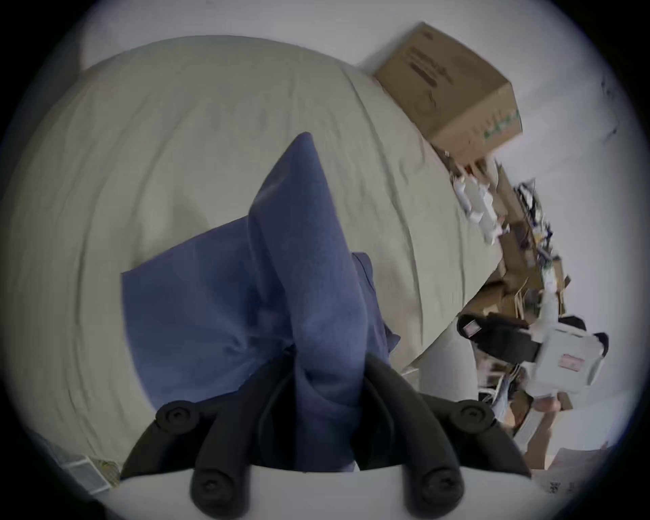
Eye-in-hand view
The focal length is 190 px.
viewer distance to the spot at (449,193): 533 mm
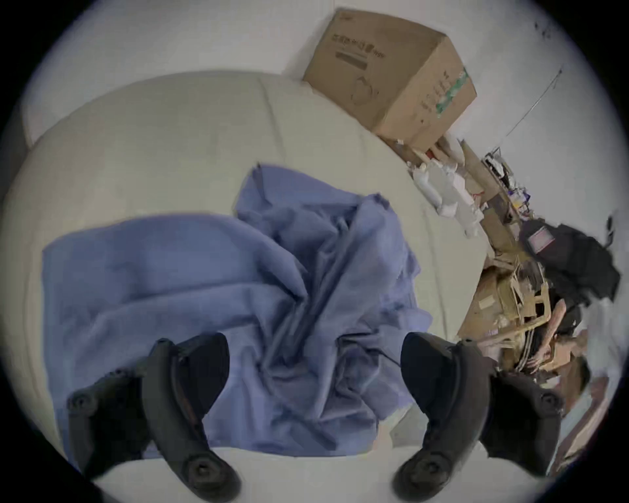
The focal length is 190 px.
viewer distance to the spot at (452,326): 268 mm
